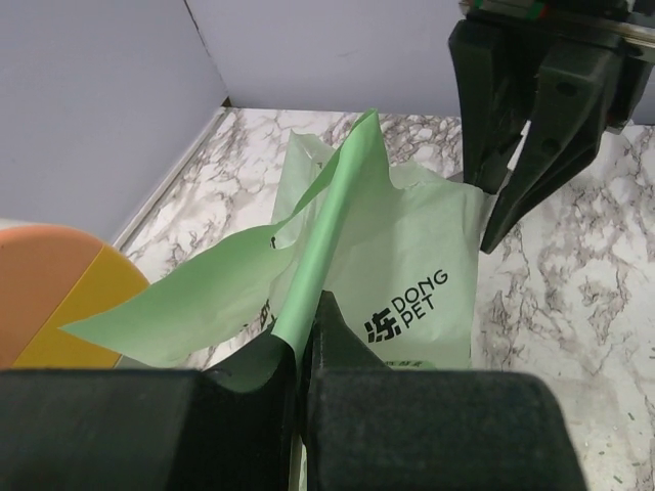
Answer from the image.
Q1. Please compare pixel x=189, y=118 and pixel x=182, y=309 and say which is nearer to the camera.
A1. pixel x=182, y=309

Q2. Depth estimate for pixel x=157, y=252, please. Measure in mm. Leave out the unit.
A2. 561

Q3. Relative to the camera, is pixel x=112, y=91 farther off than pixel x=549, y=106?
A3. Yep

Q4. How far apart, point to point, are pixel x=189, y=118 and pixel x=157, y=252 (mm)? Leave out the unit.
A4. 279

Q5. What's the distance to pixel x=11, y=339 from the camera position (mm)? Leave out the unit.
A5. 269

